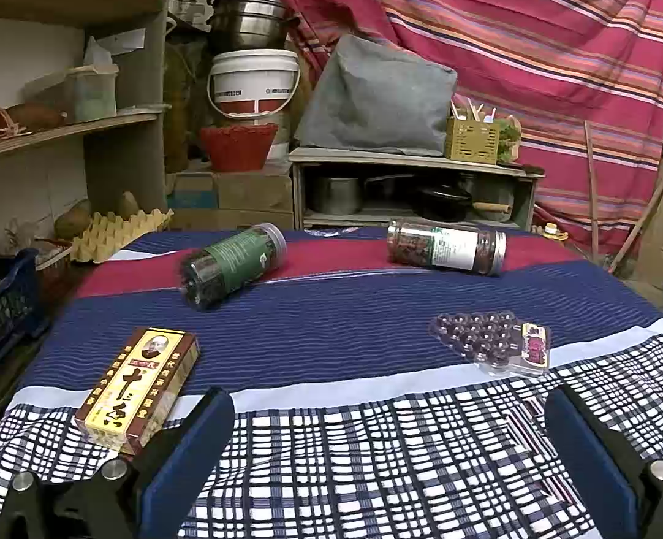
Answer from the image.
Operator: Distance between the table seen at <388, 324> and the point at <365, 503> please
No need to be exact. Don't use digits.
Robot: Twenty centimetres.
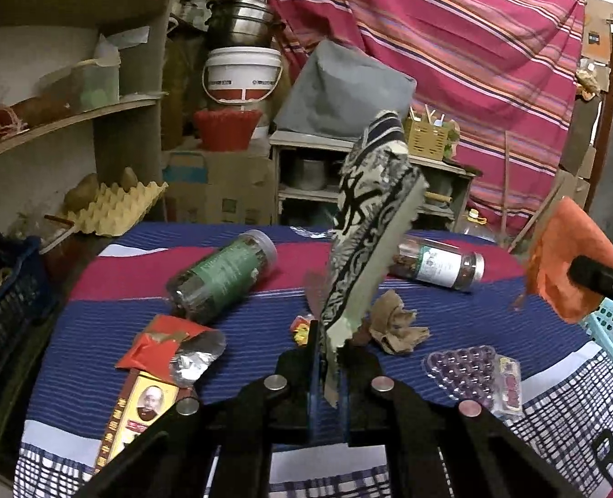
Operator: Distance between the black-and-grey patterned wrapper seen at <369, 225> and the green-labelled jar seen at <224, 279> please
No need to be exact. Don't use digits.
Robot: Twenty-one centimetres.
